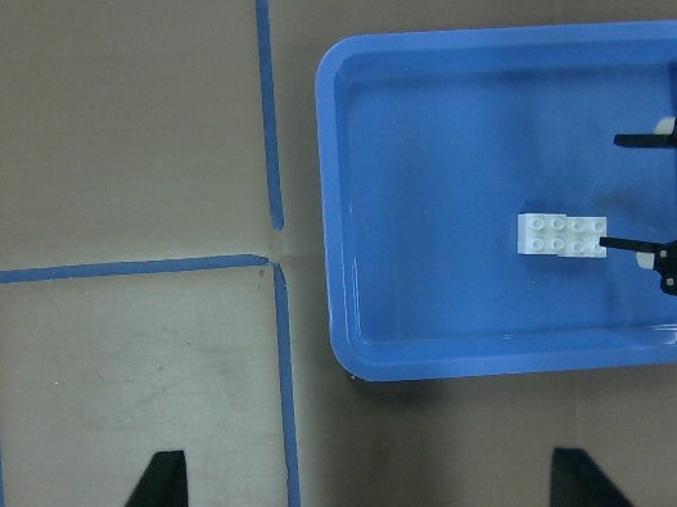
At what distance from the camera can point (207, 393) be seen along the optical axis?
491mm

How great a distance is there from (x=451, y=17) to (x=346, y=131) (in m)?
0.129

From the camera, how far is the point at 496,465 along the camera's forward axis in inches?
19.72

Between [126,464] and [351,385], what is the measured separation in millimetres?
196

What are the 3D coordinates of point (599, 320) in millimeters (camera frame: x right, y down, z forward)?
(216, 55, 499)

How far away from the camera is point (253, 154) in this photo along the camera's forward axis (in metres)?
0.487

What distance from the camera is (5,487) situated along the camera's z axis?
0.487m

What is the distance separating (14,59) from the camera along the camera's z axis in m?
0.478

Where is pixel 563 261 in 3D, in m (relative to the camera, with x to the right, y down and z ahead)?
(0.186, 0.006, 0.497)

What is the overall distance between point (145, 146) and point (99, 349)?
6.73 inches

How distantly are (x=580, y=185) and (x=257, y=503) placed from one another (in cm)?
37.4

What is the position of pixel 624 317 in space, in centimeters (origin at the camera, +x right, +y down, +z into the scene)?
(23.7, 5.3, 50.0)

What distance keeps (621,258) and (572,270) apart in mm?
42

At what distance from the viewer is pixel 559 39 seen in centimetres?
46.1

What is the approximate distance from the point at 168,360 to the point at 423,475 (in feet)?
0.758

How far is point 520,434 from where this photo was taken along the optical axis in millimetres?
501

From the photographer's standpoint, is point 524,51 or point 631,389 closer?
point 524,51

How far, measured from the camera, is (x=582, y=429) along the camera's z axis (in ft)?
1.649

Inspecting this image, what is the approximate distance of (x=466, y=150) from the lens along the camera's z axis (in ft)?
1.612
